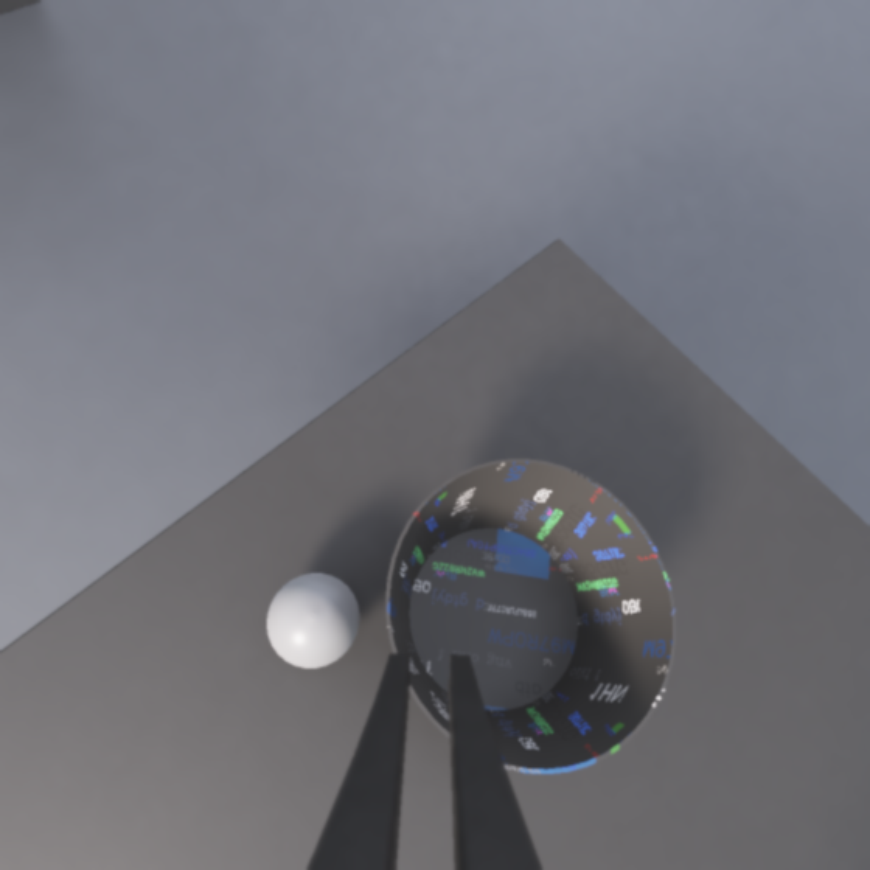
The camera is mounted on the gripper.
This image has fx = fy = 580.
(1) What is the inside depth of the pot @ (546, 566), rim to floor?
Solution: 3.4 inches.
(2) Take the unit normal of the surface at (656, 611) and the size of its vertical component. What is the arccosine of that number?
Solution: 76 deg.
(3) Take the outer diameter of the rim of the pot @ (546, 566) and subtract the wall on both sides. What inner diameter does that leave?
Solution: 6.7 inches.
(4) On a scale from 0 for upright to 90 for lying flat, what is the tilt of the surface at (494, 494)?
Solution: 15 deg.
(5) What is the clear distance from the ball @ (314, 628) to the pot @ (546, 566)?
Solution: 1.0 inches.
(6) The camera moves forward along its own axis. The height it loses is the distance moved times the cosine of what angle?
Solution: 24 deg.
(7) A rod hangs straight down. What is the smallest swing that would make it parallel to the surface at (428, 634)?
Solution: 90 deg.
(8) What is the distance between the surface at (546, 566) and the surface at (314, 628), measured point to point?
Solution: 7.1 inches.
